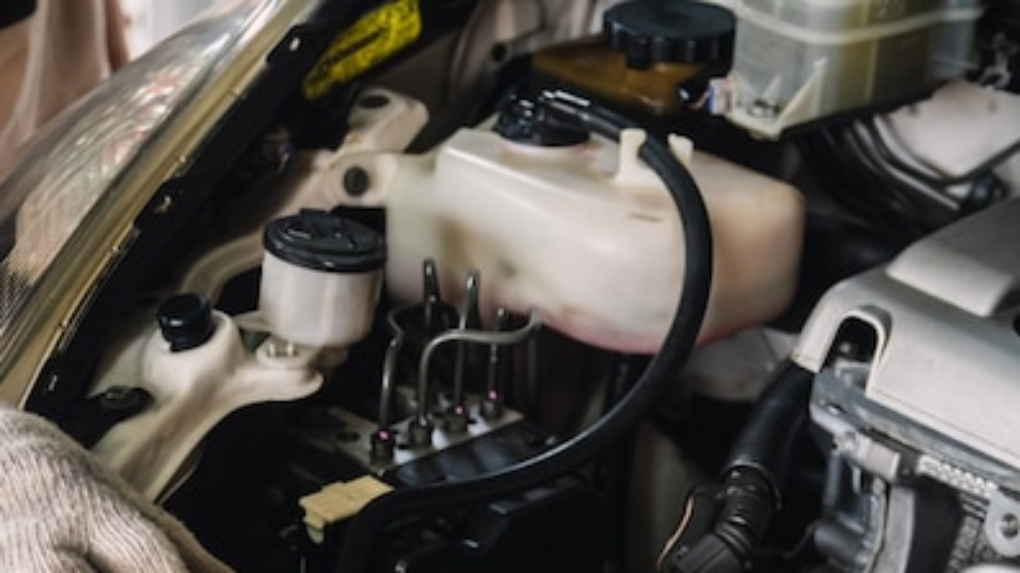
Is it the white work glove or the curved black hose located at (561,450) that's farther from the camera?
I think the curved black hose.
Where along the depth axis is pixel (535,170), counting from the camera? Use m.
Its depth is about 1.32 m.
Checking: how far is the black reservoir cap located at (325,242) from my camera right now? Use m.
Maybe 1.27 m.
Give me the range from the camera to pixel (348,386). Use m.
I'd say 1.35 m.
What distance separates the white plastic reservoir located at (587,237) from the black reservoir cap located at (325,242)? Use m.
Just about 0.12 m.
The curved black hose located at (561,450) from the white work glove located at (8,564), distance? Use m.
Approximately 0.29 m.
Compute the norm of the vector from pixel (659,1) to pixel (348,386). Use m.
I get 0.25 m.
